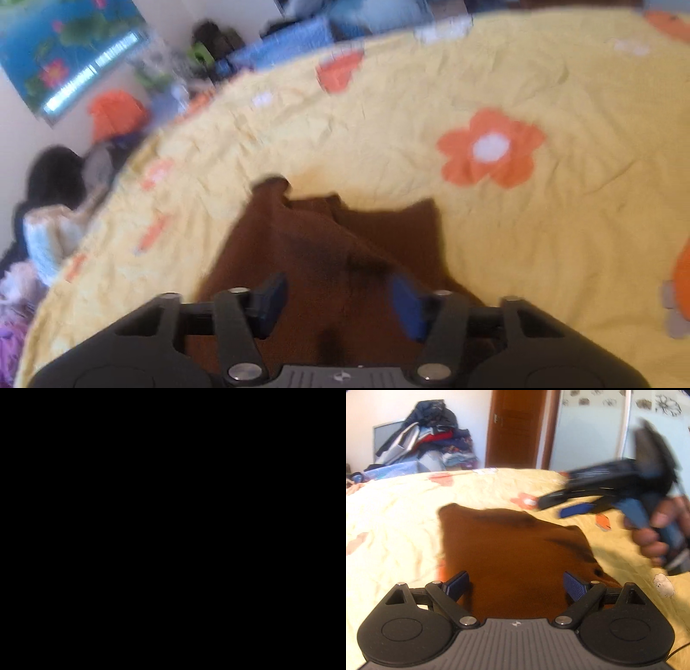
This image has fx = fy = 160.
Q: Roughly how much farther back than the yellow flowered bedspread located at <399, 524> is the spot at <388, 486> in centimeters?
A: 16.7 cm
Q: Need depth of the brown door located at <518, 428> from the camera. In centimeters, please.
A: 225.8 cm
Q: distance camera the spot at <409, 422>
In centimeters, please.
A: 125.2 cm
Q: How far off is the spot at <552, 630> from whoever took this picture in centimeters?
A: 5.3 cm
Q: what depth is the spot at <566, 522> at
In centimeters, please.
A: 36.6 cm
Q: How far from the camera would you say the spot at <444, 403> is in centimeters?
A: 151.3 cm
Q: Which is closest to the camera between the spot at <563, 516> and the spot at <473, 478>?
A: the spot at <563, 516>
